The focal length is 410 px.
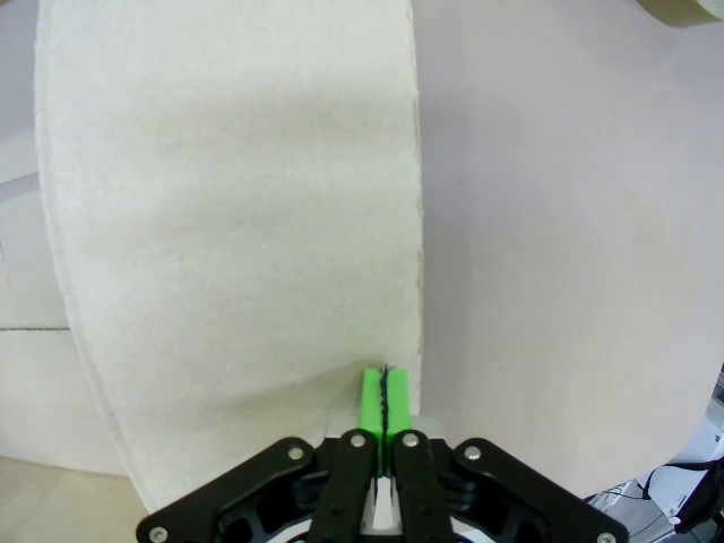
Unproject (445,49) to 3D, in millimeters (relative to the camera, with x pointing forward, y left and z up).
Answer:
(182, -42, 120)

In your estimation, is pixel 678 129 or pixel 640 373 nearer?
pixel 678 129

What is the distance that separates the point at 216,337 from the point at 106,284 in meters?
0.040

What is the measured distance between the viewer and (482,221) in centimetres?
21.3

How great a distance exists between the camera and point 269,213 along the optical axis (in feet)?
0.389

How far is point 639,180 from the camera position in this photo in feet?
0.708

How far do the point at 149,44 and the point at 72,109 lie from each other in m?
0.029

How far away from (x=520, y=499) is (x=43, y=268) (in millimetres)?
263

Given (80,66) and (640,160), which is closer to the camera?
(80,66)

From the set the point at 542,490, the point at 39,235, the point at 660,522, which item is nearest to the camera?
the point at 542,490

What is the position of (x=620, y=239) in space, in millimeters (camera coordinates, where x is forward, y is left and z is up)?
(227, -169, 28)

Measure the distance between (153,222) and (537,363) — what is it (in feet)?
0.781

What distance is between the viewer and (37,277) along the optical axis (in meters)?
0.192

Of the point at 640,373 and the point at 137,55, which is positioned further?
the point at 640,373

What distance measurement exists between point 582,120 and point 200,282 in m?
0.219

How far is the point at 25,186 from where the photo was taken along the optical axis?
0.174 m

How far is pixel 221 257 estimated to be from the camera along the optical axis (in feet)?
0.386

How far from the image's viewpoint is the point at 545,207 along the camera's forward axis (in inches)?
8.46

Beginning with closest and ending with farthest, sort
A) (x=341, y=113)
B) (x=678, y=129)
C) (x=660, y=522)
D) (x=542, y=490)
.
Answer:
(x=542, y=490)
(x=341, y=113)
(x=678, y=129)
(x=660, y=522)

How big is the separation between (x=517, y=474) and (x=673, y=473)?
188.9 centimetres

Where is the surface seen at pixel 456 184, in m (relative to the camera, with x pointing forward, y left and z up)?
(0.205, -0.049, 0.051)

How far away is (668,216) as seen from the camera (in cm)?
22.6

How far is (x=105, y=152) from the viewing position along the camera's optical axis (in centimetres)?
9.6
